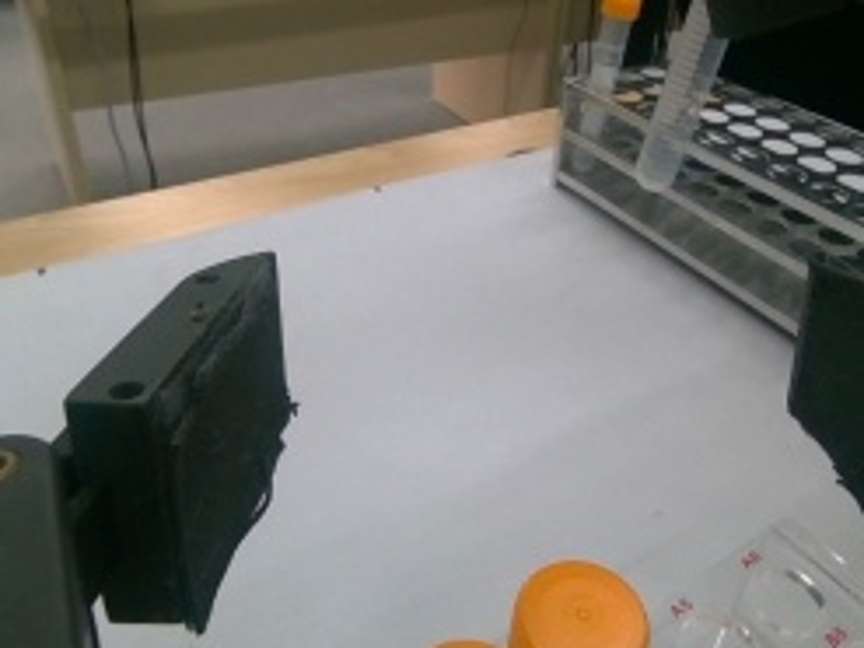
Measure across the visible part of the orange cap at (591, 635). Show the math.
Physical span ~ 2.0 cm
Opposite edges: (512, 635), (645, 635)
Span in pixels = 645 - 512 = 133 px
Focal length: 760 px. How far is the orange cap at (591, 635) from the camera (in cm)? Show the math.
Depth = focal length * physical span / span in pixels = 760 * 2.0 / 133 = 11.4 cm
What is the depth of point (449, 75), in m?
2.43
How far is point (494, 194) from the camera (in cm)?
49.8
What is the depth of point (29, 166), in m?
2.01
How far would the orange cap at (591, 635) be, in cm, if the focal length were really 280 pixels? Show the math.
Depth = focal length * physical span / span in pixels = 280 * 2.0 / 133 = 4.2 cm
